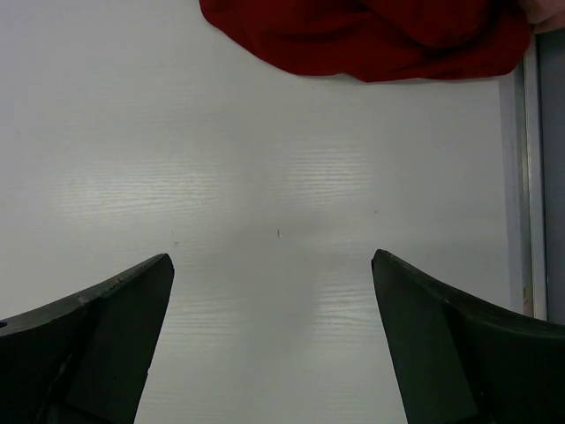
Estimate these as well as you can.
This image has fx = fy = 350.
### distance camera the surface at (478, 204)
28.7 cm

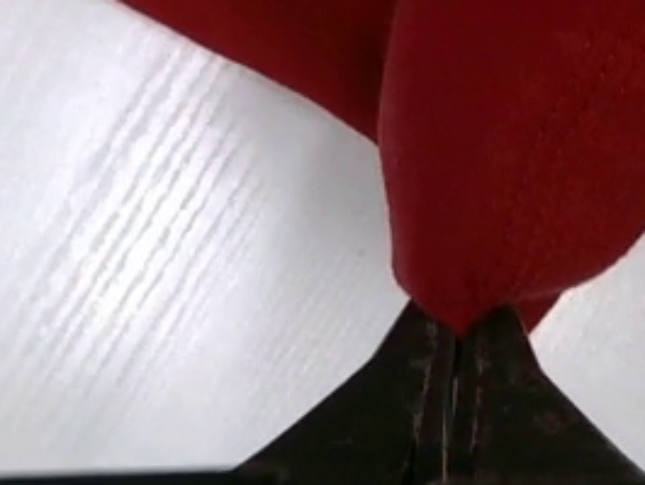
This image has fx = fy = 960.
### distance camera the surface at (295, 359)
28.0 cm

